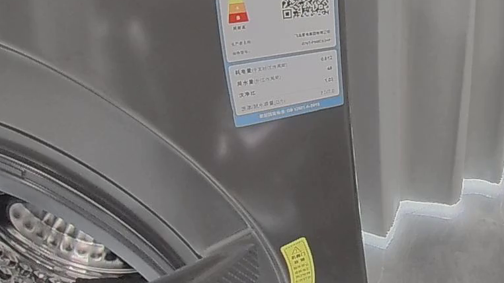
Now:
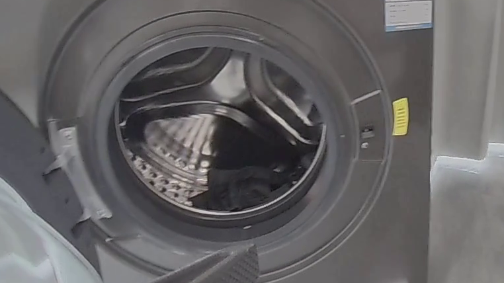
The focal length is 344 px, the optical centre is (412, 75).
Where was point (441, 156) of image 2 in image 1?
[405, 201]
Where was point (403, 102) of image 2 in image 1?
[299, 244]
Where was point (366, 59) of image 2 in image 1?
[211, 184]
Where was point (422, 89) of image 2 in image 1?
[338, 216]
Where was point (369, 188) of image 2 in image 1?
out of view
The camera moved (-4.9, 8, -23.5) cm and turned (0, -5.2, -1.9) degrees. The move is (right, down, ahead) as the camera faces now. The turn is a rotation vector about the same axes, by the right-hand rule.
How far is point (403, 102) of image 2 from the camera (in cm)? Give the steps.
In image 1: (299, 244)
Lens distortion: too large to triangulate
Depth by eye ≈ 46.2 cm
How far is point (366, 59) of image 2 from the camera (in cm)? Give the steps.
In image 1: (211, 184)
Lens distortion: too large to triangulate
Depth by eye ≈ 42.6 cm
